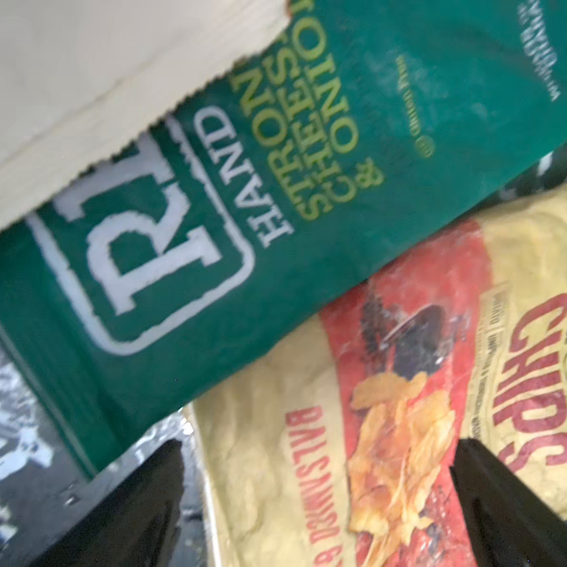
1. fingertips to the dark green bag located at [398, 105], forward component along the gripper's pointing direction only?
~78 mm
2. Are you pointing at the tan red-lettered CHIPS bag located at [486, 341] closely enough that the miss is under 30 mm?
Nope
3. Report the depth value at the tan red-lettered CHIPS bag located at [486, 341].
~157 mm
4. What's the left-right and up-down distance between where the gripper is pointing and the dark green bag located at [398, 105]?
Right 29 mm, up 88 mm
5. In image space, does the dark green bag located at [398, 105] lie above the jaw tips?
Yep
